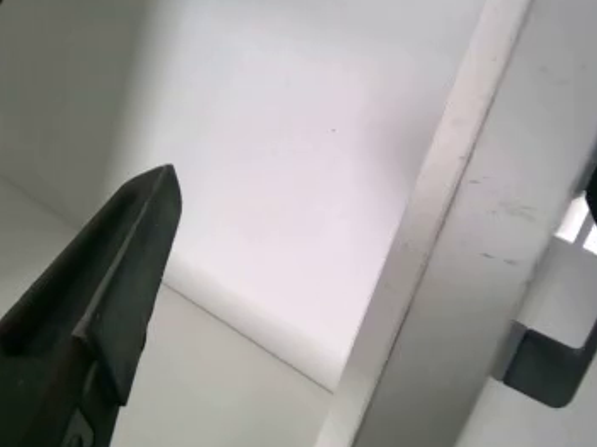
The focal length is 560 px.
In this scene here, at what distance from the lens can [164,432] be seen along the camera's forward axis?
0.257m

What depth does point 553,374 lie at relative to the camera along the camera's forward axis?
19.7cm

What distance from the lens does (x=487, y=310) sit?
0.105 metres

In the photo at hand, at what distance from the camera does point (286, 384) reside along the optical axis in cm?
30.9

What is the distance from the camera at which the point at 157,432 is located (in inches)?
10.08

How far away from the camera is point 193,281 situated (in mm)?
348
